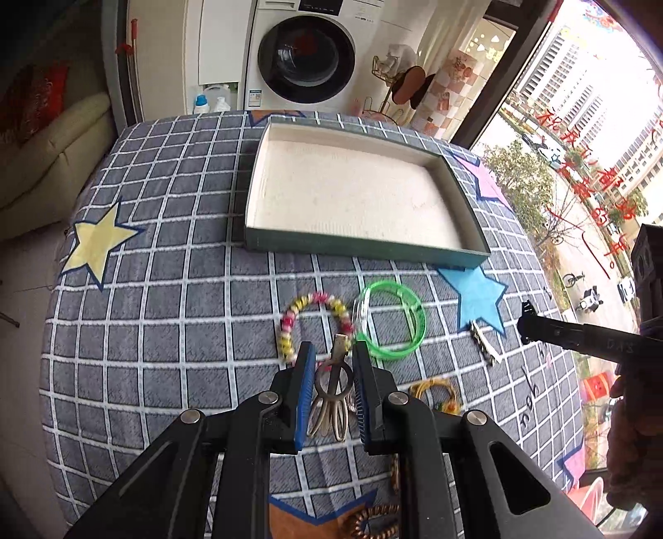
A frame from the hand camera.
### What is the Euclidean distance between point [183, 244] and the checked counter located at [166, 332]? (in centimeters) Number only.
9.2

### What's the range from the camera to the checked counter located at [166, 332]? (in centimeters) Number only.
18.4

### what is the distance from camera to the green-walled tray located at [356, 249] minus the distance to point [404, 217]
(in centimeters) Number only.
-5.9

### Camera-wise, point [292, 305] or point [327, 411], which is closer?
point [327, 411]

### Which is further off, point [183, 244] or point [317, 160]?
point [317, 160]

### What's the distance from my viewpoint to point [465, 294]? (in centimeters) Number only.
28.1

